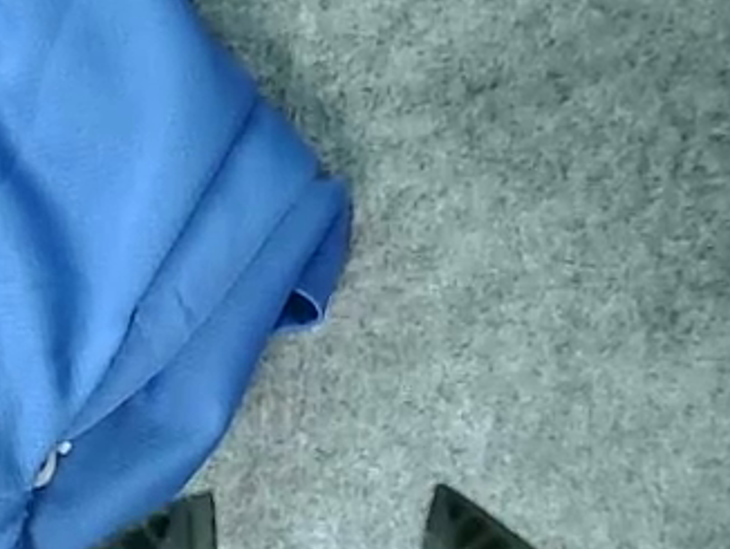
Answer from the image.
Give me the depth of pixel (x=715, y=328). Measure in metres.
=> 0.232 metres
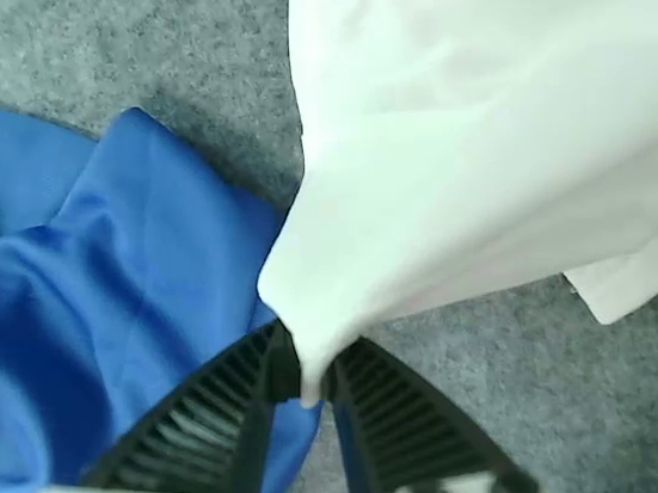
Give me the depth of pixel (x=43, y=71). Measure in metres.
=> 0.196 metres
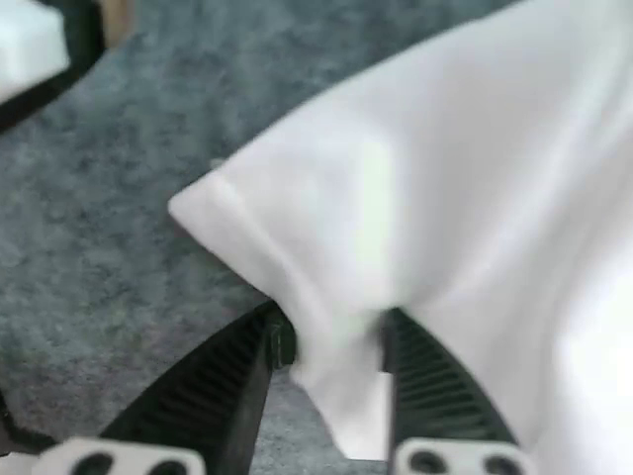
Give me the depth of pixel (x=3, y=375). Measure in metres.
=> 0.147 metres
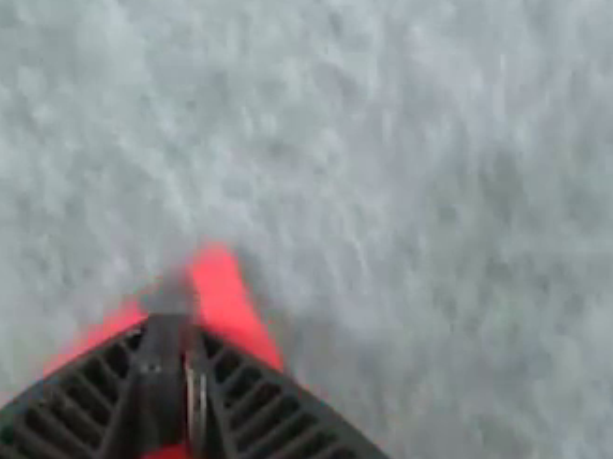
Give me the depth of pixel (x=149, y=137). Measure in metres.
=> 0.139 metres
